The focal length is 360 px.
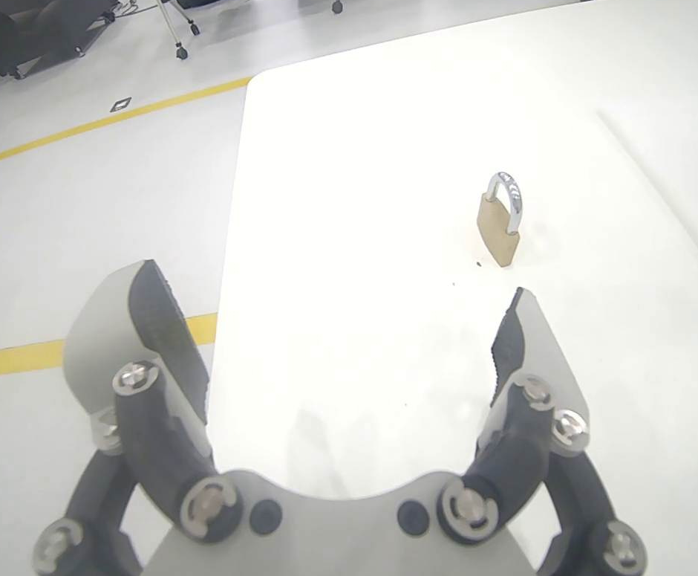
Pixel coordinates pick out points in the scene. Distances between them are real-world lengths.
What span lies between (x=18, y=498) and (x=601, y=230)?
141.5 cm

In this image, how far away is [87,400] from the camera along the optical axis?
88mm

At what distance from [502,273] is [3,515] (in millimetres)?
1382

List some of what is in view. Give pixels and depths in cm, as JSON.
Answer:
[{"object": "lock", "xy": [500, 227], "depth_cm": 24.2}]

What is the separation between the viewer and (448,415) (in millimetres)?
218

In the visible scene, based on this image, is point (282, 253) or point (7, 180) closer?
point (282, 253)

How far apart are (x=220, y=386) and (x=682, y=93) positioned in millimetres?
477

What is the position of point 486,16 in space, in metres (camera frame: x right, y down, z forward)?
(0.734, -1.448, 1.791)

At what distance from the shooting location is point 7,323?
4.173ft

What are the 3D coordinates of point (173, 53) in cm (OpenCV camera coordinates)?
(-121.0, -160.6, 229.9)

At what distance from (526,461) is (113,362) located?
10.1 cm

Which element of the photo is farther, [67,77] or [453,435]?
[67,77]

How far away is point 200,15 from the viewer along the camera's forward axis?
2613mm

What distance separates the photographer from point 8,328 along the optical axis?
125.9 centimetres

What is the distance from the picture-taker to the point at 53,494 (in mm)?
903

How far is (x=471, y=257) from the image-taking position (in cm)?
26.6

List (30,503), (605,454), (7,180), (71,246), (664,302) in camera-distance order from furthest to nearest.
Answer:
(7,180)
(71,246)
(30,503)
(664,302)
(605,454)

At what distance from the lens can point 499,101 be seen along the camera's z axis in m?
0.345
